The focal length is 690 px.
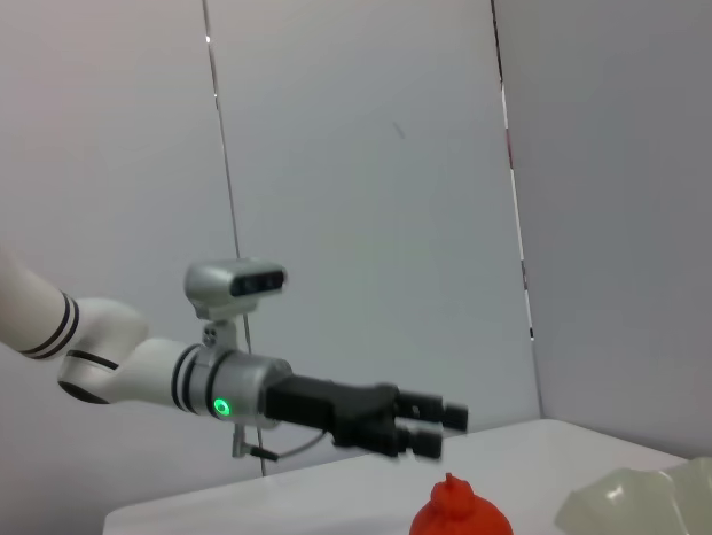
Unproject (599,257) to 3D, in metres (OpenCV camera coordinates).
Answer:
(0.297, -0.012, 0.850)

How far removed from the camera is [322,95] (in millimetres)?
907

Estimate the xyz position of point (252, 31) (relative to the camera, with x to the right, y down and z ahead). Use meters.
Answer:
(-0.130, -0.296, 0.880)

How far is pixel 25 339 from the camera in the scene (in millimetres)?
551

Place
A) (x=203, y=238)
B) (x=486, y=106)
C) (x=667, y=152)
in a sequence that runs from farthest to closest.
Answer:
1. (x=486, y=106)
2. (x=203, y=238)
3. (x=667, y=152)

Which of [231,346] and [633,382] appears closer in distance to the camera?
[231,346]

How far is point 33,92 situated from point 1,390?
0.337 metres

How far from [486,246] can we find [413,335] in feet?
0.548

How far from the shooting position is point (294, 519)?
0.708m

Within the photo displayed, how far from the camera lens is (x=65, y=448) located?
80.3 centimetres

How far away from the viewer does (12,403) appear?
786mm

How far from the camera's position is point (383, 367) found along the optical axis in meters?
0.928

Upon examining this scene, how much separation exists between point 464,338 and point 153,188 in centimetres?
45.8

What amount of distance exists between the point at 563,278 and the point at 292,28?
47.9cm

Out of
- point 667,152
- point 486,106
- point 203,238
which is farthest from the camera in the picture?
point 486,106

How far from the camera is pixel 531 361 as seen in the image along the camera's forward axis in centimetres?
99.9

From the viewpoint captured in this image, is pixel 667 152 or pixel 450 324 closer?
pixel 667 152

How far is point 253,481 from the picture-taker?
2.805ft

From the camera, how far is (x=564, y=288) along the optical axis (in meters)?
0.921

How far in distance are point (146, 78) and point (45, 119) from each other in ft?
0.406

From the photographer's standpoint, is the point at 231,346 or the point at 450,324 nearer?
the point at 231,346

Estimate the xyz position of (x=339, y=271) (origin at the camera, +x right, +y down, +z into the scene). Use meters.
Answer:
(-0.021, 0.005, 0.911)

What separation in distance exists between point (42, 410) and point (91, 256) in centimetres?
18.1
